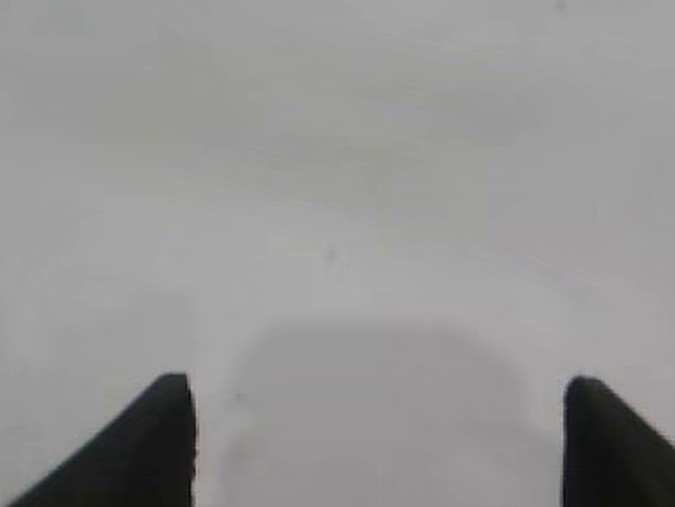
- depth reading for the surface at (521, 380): 0.290 m.
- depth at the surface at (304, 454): 0.287 m.
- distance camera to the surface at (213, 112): 0.322 m.
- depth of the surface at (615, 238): 0.303 m.
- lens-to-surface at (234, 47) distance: 0.330 m.
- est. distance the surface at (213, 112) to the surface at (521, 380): 0.144 m.
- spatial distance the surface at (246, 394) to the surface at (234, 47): 0.129 m.
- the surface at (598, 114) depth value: 0.317 m.
